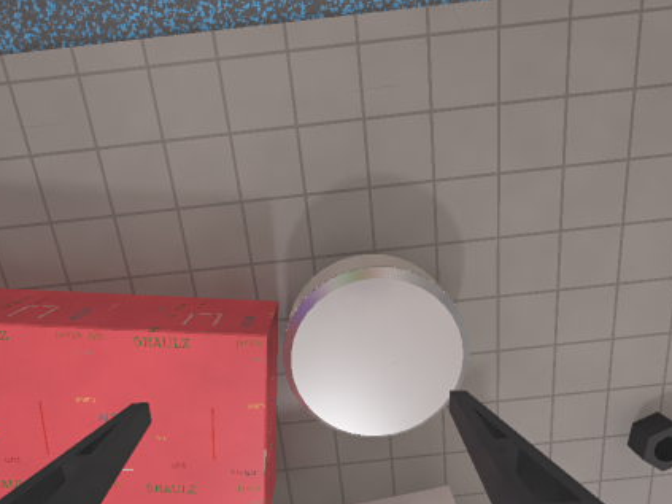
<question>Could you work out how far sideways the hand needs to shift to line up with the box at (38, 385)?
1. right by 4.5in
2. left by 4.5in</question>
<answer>2</answer>
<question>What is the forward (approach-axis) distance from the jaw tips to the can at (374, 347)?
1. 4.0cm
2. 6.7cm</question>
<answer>2</answer>
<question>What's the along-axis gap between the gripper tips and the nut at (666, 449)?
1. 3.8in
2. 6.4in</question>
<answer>1</answer>
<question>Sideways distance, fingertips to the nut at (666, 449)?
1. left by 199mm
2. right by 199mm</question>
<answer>2</answer>
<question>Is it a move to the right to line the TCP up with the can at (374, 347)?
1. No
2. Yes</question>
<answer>2</answer>
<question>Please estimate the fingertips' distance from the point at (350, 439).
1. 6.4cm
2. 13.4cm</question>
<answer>2</answer>
